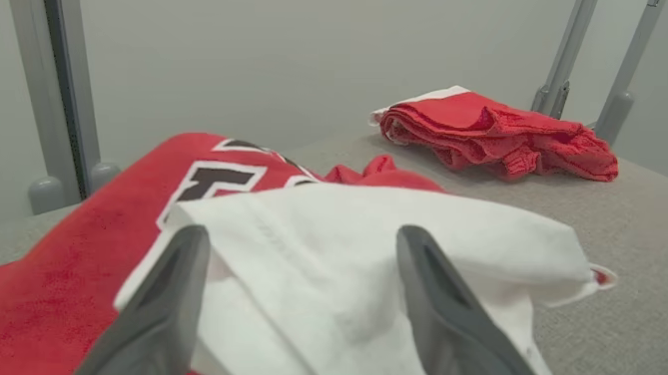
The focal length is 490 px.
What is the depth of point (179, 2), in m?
0.56
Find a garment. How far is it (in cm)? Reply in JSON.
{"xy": [493, 135], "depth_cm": 36.3}
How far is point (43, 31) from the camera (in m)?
0.50
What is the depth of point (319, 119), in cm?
78.5
